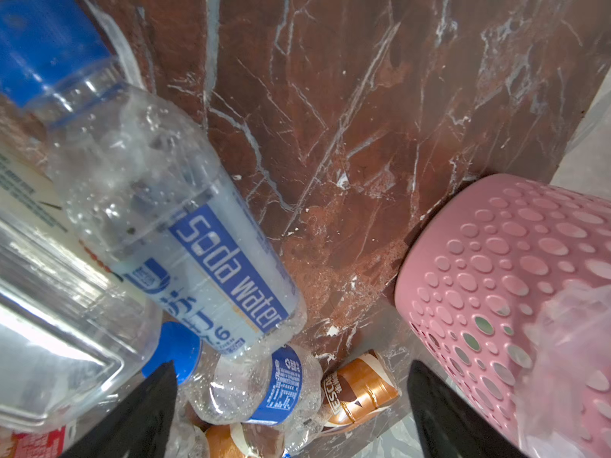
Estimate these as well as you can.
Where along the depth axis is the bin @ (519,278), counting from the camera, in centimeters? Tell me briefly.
Roughly 20 centimetres from the viewpoint.
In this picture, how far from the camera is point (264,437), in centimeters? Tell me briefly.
Its depth is about 22 centimetres.
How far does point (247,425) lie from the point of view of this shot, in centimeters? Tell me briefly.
Point (247,425) sits about 22 centimetres away.
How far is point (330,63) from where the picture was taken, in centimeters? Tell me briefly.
The depth is 14 centimetres.
